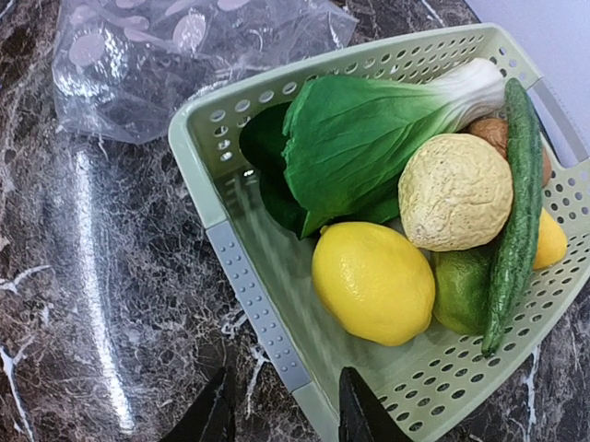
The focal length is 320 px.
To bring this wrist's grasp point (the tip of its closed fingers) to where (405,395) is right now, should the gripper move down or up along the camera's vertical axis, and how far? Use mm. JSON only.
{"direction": "down", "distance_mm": 57}

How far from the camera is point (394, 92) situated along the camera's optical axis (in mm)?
174

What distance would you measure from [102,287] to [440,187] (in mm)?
226

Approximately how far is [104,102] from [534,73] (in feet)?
1.103

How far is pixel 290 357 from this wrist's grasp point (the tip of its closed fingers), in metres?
0.031

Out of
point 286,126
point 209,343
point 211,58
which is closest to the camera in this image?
point 286,126

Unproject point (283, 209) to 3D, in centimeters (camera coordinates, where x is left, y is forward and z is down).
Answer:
(0.2, 21.2, -0.8)

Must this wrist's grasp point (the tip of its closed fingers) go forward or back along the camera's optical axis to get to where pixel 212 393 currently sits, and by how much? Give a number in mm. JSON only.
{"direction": "back", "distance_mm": 19}

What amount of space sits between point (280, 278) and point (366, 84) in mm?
137

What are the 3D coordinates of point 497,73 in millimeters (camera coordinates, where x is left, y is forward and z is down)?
(-182, 211, -129)

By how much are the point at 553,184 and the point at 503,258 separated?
0.148 meters

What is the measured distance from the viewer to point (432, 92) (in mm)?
191

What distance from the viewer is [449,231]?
0.144m

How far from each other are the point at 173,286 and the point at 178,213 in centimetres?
5.3

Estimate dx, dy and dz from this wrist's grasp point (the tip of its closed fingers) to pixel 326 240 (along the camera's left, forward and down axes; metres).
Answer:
(-0.023, 0.086, -0.041)

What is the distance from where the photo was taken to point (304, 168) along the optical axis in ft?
0.510

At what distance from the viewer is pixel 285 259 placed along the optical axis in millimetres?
218

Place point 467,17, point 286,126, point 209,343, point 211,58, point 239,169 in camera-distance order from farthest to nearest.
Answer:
point 467,17
point 239,169
point 209,343
point 211,58
point 286,126

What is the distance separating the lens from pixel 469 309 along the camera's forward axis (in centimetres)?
17.0

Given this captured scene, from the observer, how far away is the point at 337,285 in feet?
0.552

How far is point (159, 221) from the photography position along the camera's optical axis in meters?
0.216

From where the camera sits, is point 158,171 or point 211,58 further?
point 158,171

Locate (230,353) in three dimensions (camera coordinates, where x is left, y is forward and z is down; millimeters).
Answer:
(38, 198, 89)

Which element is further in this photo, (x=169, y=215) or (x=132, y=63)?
(x=169, y=215)

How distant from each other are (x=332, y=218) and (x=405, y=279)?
0.057 metres

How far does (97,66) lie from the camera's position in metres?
0.156
